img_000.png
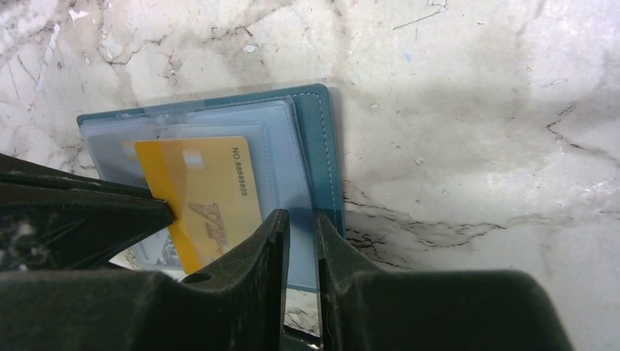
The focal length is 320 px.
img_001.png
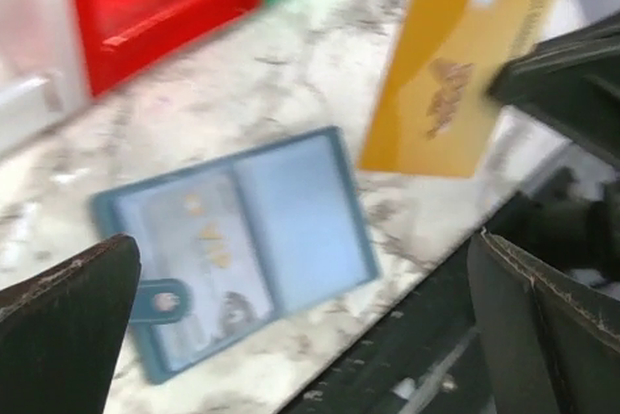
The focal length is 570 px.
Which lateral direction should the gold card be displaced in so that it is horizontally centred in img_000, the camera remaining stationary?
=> Right.
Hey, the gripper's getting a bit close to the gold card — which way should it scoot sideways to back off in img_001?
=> Left.
